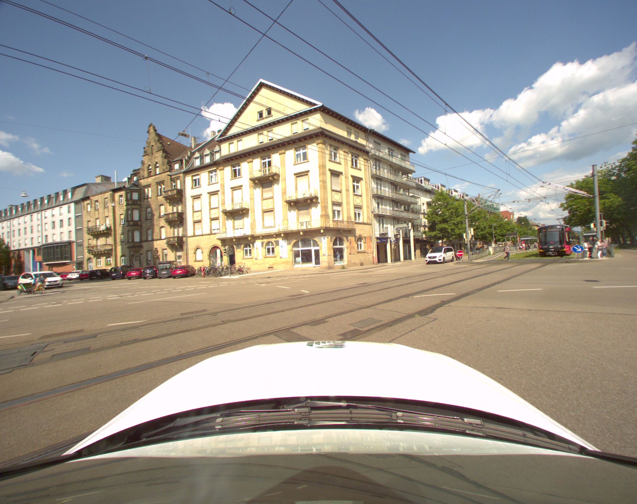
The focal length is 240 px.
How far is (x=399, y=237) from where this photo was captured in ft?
127

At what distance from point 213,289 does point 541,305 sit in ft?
47.0

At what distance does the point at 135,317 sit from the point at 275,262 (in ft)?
75.0

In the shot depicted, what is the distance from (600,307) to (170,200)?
148 ft

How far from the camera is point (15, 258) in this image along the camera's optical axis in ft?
193

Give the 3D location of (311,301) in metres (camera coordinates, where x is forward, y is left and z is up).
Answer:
(7.93, 0.39, -1.67)

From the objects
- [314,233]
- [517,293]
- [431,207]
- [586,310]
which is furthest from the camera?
[431,207]

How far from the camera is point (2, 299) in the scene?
16.7 m

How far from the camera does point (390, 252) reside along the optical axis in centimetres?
3625

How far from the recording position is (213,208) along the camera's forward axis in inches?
1344

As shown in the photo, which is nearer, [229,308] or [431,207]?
[229,308]

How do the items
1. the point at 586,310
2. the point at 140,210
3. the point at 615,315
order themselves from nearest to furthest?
1. the point at 615,315
2. the point at 586,310
3. the point at 140,210

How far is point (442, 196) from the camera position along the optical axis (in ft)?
155

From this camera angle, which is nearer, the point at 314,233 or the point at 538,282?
the point at 538,282

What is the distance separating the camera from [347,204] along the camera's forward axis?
29.6m

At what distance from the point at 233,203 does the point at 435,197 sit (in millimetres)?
38622

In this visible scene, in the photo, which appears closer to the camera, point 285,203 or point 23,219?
point 285,203

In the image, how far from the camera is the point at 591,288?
7.60 m

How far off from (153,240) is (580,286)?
158 ft

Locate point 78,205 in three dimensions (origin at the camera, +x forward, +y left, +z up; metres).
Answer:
(49.87, 51.25, 9.26)

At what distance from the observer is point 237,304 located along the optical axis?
8240 millimetres

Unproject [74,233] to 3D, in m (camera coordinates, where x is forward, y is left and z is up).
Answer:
(49.85, 52.01, 3.61)

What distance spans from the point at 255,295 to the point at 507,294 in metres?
8.89
